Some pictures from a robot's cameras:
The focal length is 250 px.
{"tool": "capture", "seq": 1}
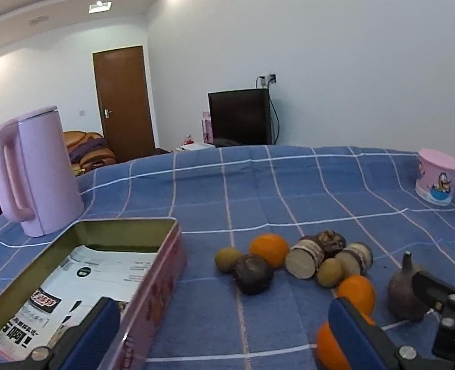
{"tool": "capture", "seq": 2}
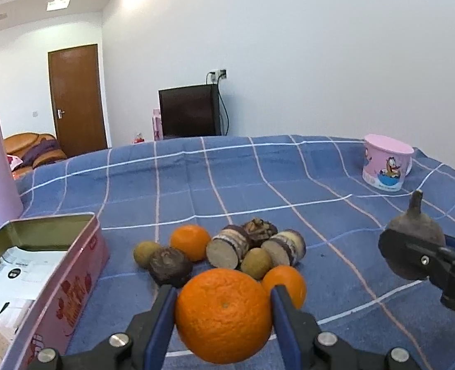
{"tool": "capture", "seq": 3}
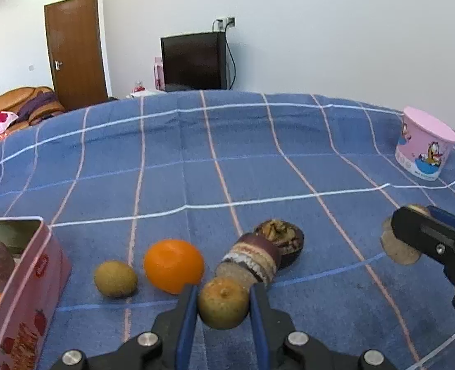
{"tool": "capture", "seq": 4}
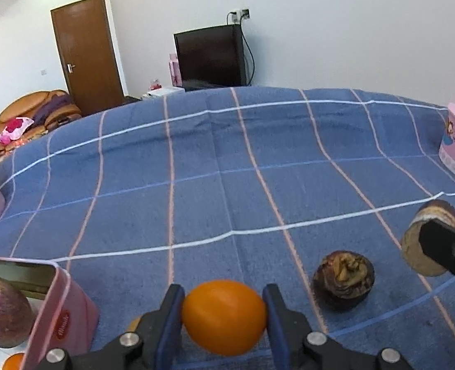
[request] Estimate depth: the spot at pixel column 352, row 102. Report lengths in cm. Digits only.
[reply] 30.9
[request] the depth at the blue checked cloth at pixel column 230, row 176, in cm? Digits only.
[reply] 25.5
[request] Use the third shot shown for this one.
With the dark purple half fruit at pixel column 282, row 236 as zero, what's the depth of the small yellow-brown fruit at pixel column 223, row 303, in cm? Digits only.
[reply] -6.8
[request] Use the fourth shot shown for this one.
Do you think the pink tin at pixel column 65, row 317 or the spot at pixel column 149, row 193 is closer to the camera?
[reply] pink tin at pixel column 65, row 317
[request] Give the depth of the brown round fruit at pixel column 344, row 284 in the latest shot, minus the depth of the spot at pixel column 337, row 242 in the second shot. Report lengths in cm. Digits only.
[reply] -12.2
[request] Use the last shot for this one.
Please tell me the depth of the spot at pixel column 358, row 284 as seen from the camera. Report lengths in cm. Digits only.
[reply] 12.2
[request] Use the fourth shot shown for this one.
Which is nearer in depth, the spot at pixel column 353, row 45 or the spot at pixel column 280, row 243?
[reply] spot at pixel column 280, row 243
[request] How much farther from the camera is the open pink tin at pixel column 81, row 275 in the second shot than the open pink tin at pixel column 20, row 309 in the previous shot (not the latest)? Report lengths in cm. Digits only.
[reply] 7.8
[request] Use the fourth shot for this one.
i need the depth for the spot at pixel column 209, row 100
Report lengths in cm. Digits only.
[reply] 30.8
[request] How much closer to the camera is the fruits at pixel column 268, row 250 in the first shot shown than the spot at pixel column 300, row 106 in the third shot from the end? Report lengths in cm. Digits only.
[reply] 107.3
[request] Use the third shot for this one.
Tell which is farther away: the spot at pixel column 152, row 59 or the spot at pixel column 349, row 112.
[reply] spot at pixel column 152, row 59
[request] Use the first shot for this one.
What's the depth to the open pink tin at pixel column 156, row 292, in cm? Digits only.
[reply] 18.2
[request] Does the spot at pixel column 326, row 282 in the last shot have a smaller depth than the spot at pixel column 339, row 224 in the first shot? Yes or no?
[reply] yes
